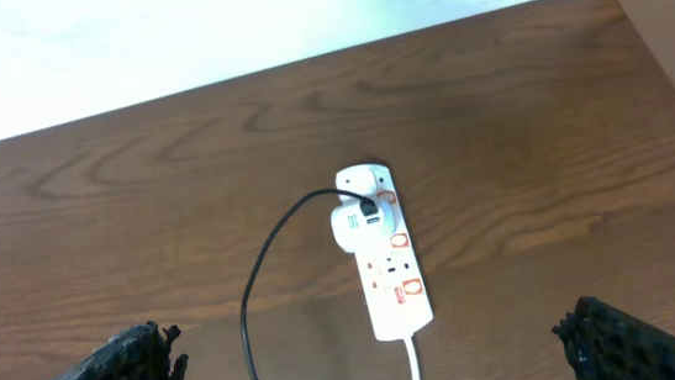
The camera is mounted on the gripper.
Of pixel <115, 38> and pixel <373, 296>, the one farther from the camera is pixel <115, 38>.
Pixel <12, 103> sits 58.6 cm from the camera.
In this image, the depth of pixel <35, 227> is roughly 57.3 cm.
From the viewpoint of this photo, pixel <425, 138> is 53.4 cm away.
